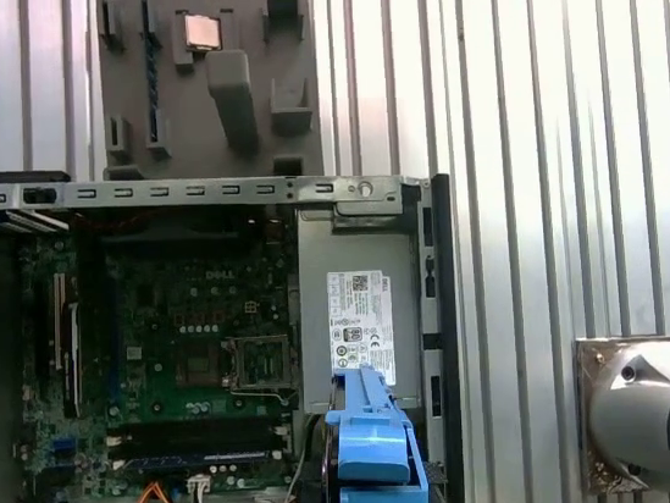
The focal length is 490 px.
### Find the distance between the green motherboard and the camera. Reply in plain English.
Roughly 17.6 in from the viewpoint.

